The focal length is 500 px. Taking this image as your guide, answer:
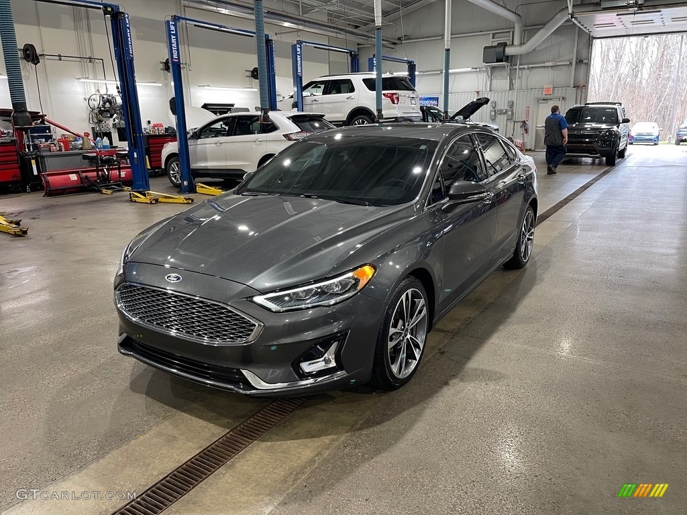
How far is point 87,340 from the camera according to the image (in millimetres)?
3539

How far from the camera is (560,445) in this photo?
2311 millimetres

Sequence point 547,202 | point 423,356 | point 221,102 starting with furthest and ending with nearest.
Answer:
point 221,102 > point 547,202 > point 423,356

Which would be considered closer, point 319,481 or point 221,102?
point 319,481

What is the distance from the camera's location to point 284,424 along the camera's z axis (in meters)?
2.54

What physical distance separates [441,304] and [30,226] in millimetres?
7171

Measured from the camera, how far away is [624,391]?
2.76m

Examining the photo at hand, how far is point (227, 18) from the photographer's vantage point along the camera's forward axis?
18.6 metres

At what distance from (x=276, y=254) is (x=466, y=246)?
149cm

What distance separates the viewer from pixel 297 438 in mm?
2406

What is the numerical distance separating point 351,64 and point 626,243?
1321 cm

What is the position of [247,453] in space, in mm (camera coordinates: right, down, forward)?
(-441, 906, 2307)

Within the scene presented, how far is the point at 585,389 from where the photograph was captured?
2.79 meters

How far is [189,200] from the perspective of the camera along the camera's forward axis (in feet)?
30.6

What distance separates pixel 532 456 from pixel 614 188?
382 inches

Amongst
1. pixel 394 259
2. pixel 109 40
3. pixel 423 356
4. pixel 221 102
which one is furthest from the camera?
pixel 221 102

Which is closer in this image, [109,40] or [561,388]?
[561,388]

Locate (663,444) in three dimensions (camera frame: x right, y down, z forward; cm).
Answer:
(148, 87, 231)

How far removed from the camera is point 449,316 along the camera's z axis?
3846 mm

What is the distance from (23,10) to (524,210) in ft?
46.8

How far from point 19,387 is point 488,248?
3.24m

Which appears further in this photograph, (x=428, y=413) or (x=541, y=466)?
(x=428, y=413)

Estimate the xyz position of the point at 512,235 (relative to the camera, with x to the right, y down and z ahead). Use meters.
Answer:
(1.49, -0.20, 4.42)
